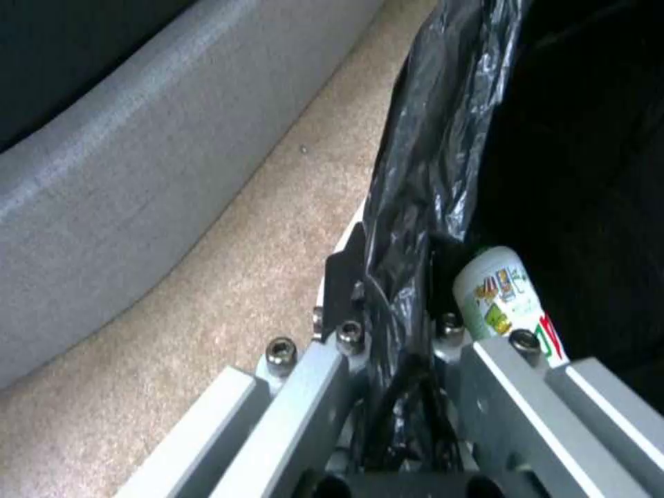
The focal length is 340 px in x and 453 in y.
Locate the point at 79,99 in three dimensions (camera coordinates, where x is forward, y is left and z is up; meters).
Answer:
(0.298, 0.225, 0.103)

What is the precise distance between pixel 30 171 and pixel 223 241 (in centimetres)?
20.1

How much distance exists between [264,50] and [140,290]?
270 mm

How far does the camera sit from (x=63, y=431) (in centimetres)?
36.5

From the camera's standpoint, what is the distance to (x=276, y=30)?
1.339ft

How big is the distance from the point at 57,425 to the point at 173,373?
0.436ft

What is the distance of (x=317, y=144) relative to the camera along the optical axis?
489mm

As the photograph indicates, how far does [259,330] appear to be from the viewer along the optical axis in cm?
38.6

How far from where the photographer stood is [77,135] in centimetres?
29.2

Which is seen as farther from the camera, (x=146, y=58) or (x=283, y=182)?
(x=283, y=182)

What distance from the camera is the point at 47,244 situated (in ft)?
1.028

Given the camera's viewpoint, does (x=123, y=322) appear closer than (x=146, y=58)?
No

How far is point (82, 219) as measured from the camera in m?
0.322

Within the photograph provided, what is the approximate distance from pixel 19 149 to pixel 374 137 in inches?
15.22

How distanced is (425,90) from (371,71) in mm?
454

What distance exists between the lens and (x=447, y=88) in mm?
113

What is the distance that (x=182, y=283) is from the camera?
425 millimetres

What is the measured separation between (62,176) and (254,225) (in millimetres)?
207

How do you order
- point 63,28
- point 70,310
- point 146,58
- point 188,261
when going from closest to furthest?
1. point 63,28
2. point 146,58
3. point 70,310
4. point 188,261

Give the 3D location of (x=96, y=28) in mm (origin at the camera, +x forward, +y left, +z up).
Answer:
(284, 199, 143)

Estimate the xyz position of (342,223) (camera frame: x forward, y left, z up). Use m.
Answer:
(0.434, -0.015, 0.027)

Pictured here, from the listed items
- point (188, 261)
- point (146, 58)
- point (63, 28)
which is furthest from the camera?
point (188, 261)
